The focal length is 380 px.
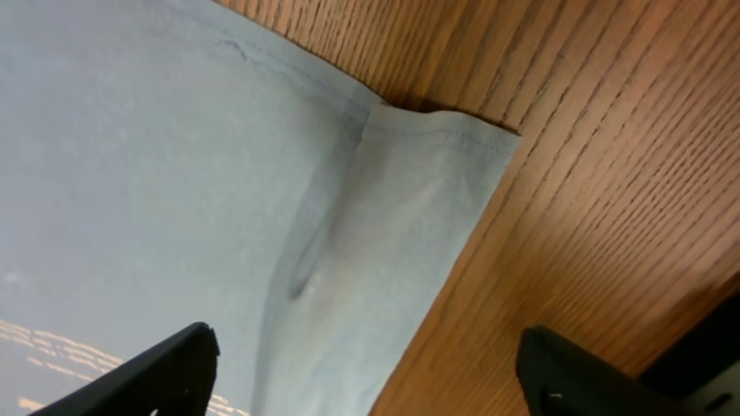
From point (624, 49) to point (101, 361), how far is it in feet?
1.193

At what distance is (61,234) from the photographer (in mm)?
217

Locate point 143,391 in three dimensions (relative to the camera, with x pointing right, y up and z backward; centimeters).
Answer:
(-3.9, -3.3, -6.6)

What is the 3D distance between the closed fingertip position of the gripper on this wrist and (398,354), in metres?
0.161

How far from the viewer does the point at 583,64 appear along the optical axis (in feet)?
0.505

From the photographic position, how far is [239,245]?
0.691 feet

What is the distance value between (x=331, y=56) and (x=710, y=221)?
198 mm

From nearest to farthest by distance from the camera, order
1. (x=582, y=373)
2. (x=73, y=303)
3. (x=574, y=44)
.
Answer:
1. (x=582, y=373)
2. (x=574, y=44)
3. (x=73, y=303)

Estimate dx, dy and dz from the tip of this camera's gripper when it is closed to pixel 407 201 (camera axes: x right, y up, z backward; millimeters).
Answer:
(21, 37, -95)

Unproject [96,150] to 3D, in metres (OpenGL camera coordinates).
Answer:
(-0.138, 0.028, -0.190)

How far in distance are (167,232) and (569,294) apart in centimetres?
22.9

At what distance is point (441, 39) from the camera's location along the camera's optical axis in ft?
0.505

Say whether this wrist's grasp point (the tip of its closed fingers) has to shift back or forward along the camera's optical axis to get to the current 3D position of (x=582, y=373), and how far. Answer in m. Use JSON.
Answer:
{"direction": "back", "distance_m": 0.027}

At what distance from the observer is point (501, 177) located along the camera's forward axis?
0.180m

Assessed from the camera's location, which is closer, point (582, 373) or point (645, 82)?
point (582, 373)

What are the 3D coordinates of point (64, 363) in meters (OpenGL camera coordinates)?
(-0.222, -0.115, -0.273)

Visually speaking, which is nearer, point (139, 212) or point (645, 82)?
point (645, 82)

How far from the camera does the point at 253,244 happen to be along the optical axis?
21.0 centimetres

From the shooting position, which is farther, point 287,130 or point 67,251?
point 67,251

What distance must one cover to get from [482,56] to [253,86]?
0.100m

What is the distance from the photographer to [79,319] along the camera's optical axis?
0.250 m

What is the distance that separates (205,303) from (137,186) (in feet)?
0.269

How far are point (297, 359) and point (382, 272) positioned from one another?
0.313ft

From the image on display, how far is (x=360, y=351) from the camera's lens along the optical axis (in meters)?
0.244

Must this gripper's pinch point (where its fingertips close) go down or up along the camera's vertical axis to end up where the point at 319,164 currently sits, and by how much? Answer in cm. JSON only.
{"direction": "up", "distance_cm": 5.5}

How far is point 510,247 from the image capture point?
0.651ft

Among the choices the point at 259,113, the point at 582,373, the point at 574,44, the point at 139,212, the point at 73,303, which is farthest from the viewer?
the point at 73,303
